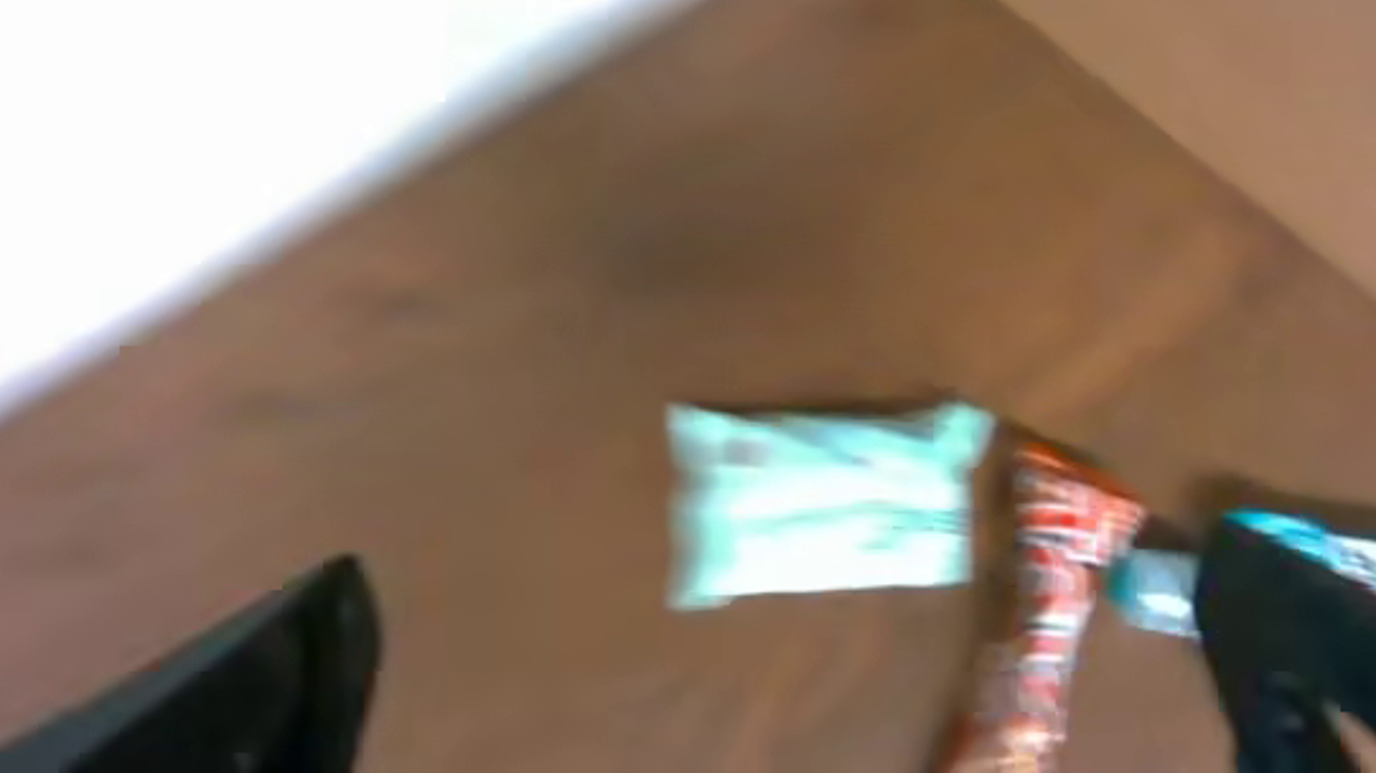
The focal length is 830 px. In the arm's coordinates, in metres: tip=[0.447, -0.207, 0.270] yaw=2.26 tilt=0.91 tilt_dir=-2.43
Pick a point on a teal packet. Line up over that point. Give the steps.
Teal packet: pixel (825, 494)
Where the gripper would land: (785, 706)
Gap right in the picture: about 0.018 m
Gap up in the picture: about 0.085 m
Picture right, in the arm's axes = (cos(yaw), sin(yaw)) = (cos(2.26), sin(2.26)) = (-0.636, 0.772)
Picture up, in the arm's axes = (-sin(yaw), cos(yaw)) = (-0.772, -0.636)
Move = gap right * picture right + gap up * picture up = 0.018 * (-0.636, 0.772) + 0.085 * (-0.772, -0.636) = (-0.077, -0.040) m
Target = tip + move = (0.447, -0.207) + (-0.077, -0.040) = (0.370, -0.247) m
Distance to move = sqrt((-0.077)^2 + (-0.040)^2) = 0.087 m
Lined up to begin with (within 0.02 m)? 0.087 >= 0.02, so no
